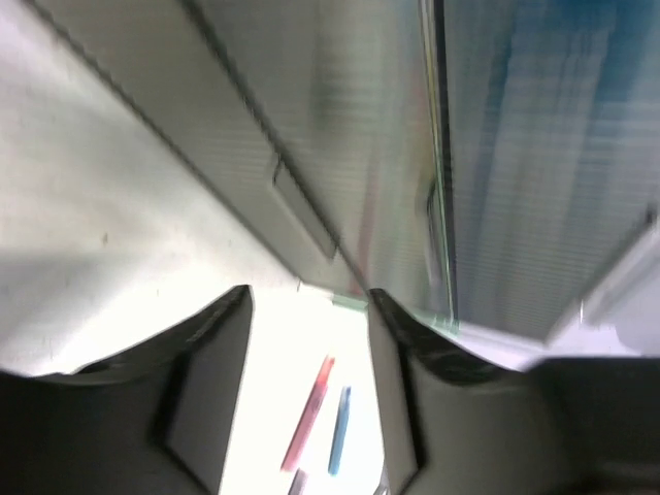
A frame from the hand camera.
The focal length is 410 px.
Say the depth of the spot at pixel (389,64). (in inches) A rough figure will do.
3 inches
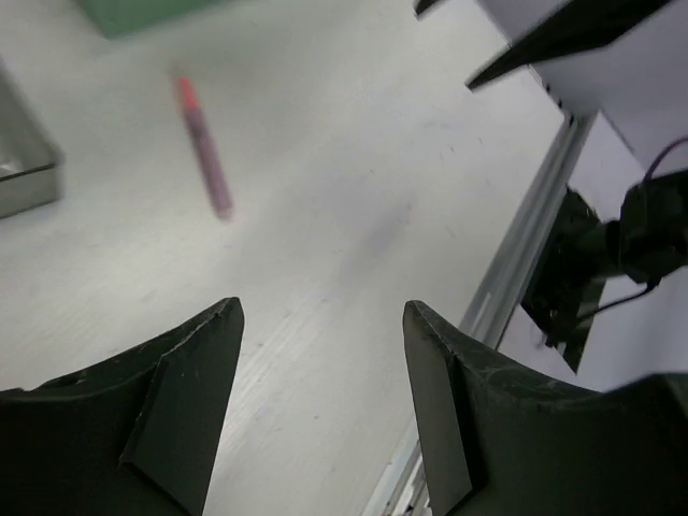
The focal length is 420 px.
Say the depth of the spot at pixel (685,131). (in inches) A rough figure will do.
23 inches
